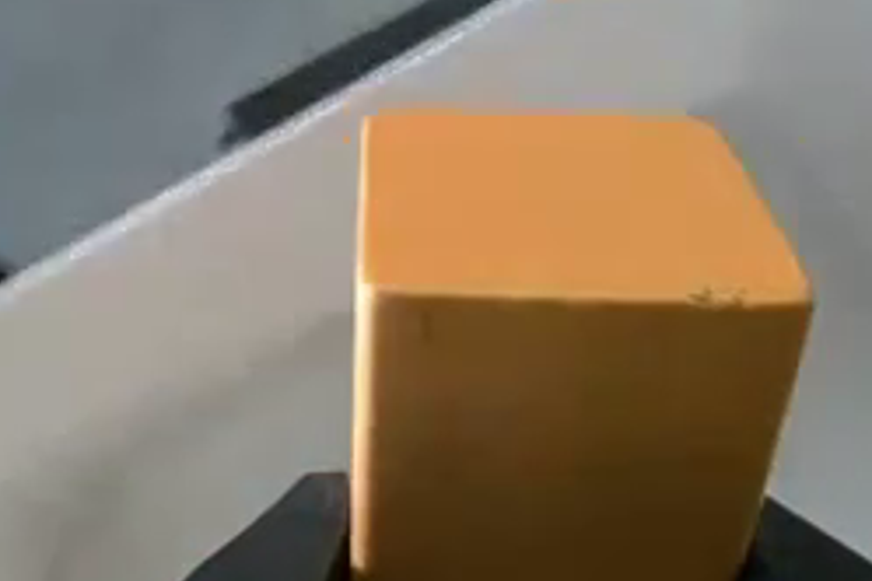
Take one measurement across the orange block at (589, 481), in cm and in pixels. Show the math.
Physical span ~ 2.9 cm
Opposite edges: (351, 477), (764, 485)
Span in pixels = sqrt((764 - 351)**2 + (485 - 477)**2) = 413 px
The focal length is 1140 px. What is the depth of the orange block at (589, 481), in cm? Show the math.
Depth = focal length * physical span / span in pixels = 1140 * 2.9 / 413 = 8.0 cm
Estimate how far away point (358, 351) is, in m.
0.075
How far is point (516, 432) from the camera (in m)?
0.077
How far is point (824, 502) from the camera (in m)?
0.208
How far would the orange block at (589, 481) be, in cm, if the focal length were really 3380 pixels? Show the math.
Depth = focal length * physical span / span in pixels = 3380 * 2.9 / 413 = 23.7 cm
